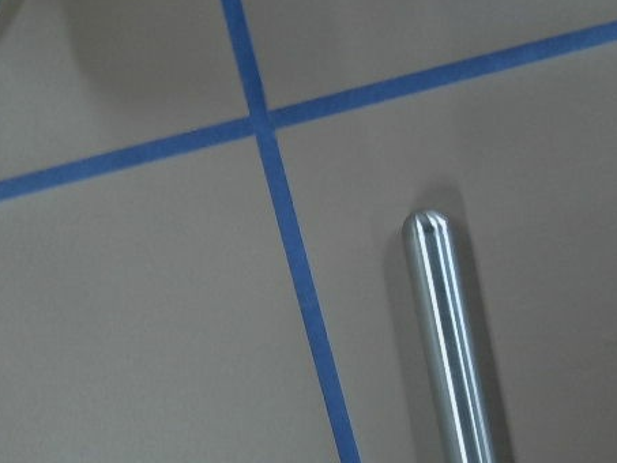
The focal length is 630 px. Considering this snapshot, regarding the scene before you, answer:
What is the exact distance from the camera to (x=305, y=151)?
1.037 feet

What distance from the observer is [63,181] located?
12.64 inches

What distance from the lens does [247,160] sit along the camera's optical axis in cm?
31.8

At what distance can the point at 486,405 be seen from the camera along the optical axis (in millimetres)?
316

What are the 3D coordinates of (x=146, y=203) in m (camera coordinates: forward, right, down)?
(0.320, -0.080, -0.014)

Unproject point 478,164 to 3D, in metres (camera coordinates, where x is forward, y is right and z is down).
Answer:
(0.313, 0.085, -0.034)

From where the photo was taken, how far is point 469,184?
314 millimetres

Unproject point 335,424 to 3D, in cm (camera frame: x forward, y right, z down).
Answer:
(31.9, 1.4, 9.8)

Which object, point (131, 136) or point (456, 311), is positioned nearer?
point (456, 311)

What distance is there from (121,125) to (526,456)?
0.263m

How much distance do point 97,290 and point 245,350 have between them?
80mm

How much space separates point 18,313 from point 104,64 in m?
0.131

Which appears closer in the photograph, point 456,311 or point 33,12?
point 456,311

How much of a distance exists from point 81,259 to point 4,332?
54mm

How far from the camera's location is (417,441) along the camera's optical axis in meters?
0.318

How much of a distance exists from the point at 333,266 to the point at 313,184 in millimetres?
42

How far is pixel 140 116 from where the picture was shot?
318 mm

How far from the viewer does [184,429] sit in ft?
1.057

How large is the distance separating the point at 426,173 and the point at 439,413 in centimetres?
11.8

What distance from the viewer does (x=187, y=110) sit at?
0.318m

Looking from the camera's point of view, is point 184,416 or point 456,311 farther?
point 184,416
